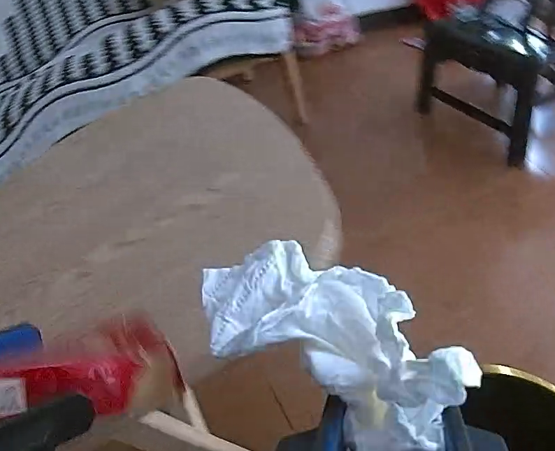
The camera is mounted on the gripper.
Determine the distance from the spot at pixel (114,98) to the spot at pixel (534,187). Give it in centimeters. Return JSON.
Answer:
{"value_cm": 106.3}
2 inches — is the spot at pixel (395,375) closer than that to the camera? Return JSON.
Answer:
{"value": false}
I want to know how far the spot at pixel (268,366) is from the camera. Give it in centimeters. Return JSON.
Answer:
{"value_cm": 73.0}
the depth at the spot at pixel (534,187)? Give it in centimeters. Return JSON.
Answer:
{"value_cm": 87.6}
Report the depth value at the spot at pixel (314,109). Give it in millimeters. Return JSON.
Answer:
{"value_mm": 1422}
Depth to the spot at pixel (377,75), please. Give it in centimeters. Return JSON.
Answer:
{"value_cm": 153.0}
